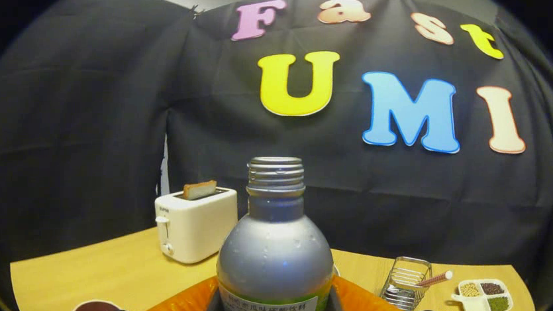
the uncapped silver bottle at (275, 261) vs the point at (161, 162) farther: point at (161, 162)
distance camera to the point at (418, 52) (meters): 0.535
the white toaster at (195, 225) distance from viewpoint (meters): 0.413
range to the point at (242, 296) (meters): 0.079
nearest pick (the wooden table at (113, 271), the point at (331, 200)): wooden table at (113, 271)
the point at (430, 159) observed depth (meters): 0.530
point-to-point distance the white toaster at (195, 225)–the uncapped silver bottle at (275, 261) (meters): 0.390
